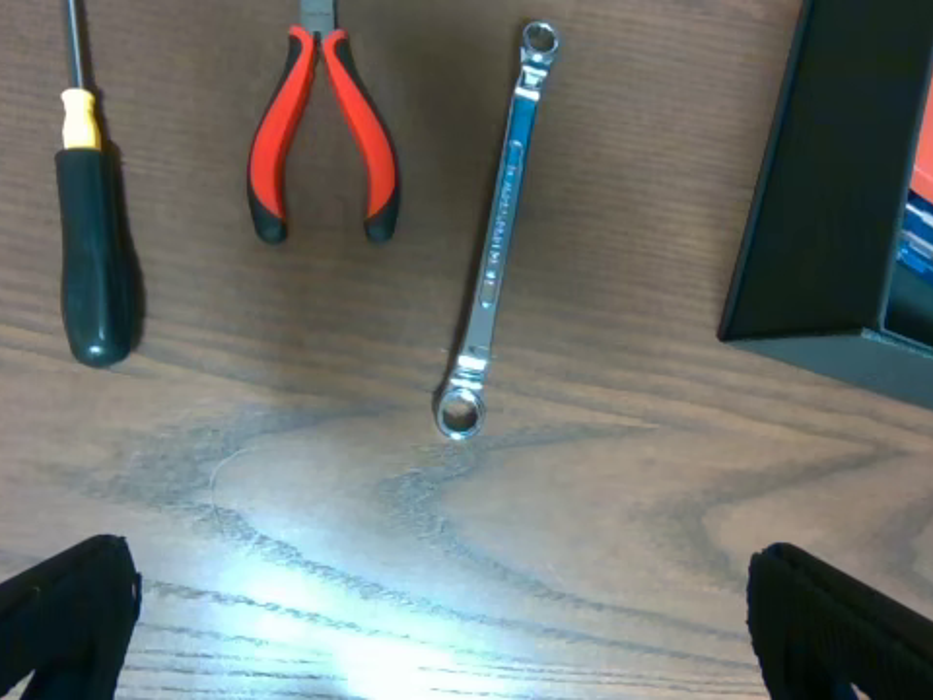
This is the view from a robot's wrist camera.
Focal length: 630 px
**Question:** Suppose the wrench @ (461, 397) slid a tiny bit left within the picture. Would its on-screen distance from the screwdriver @ (98, 282) grow?
**Answer:** no

**Question:** If the camera panned left, would the screwdriver @ (98, 282)'s distance from the centre of the view grow?
**Answer:** no

